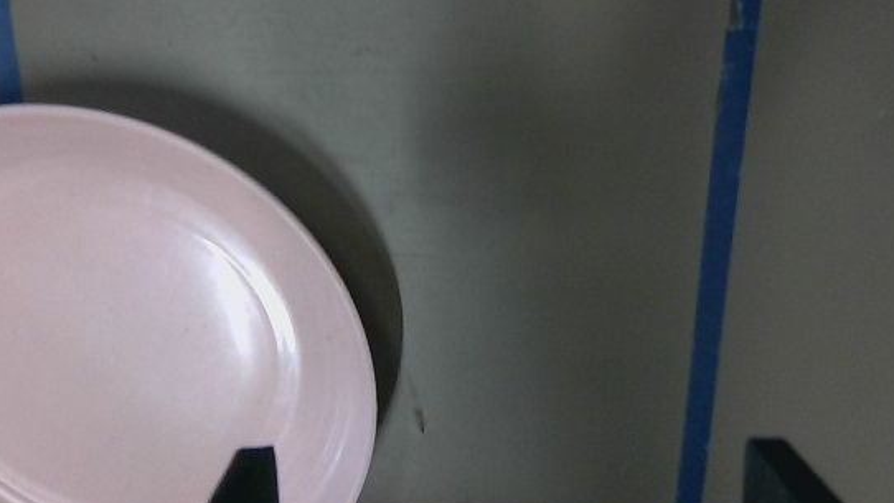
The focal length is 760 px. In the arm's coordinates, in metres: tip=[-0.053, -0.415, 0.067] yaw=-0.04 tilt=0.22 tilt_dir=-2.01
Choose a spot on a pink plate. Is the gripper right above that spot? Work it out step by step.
Pink plate: pixel (129, 315)
Spot straight below the gripper: (509, 273)
Gap right in the image ≈ -0.129 m
Gap up in the image ≈ -0.017 m
Image right, in the arm's axes = (cos(yaw), sin(yaw)) = (cos(-0.04), sin(-0.04)) = (0.999, -0.040)
Image up, in the arm's axes = (-sin(yaw), cos(yaw)) = (0.040, 0.999)
Move = gap right × image right + gap up × image up = -0.129 × (0.999, -0.040) + (-0.017) × (0.040, 0.999) = (-0.130, -0.012) m
Goal = tip + move = (-0.053, -0.415) + (-0.130, -0.012) = (-0.183, -0.427) m
Distance to move = √((-0.130)² + (-0.012)²) = 0.131 m
Lined up (within 0.02 m)? 0.131 ≥ 0.02, so no
